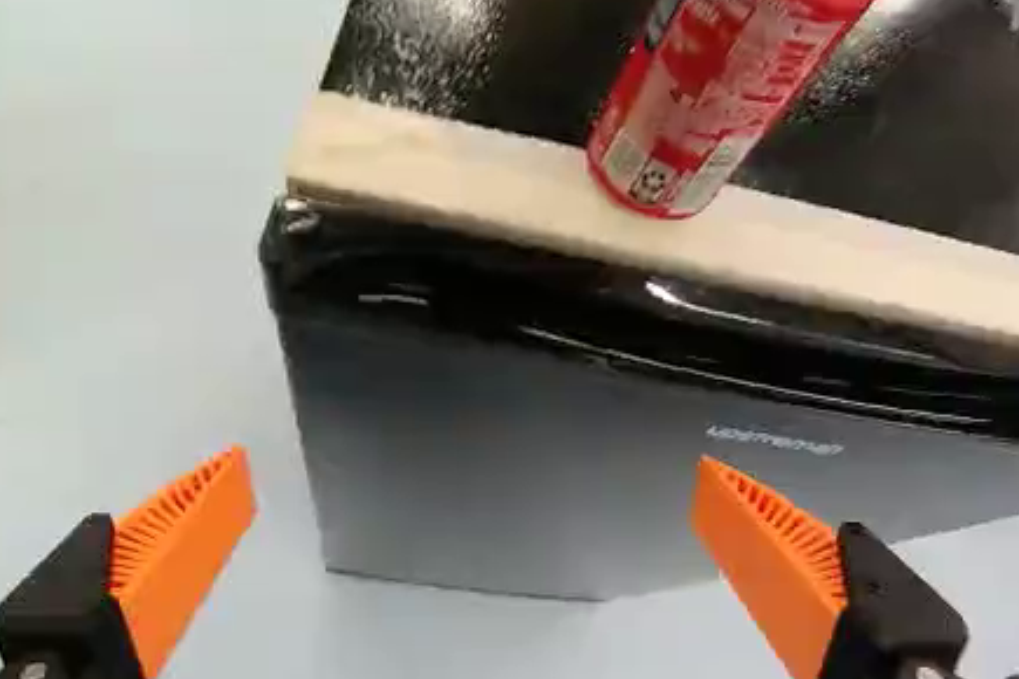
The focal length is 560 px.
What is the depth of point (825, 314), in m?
0.24
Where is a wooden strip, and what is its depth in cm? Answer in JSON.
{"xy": [457, 183], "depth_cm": 23.2}
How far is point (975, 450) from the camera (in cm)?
27.3
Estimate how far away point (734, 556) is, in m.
0.16
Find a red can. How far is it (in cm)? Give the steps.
Location: (739, 47)
Edges: (657, 3), (797, 93)
Apparent size = sqrt((797 - 657)^2 + (93 - 3)^2) = 166 px
Actual size ≈ 5.4 cm
Distance from the camera = focal length * actual size / apparent size = 560 * 5.4 / 166 = 18.2 cm
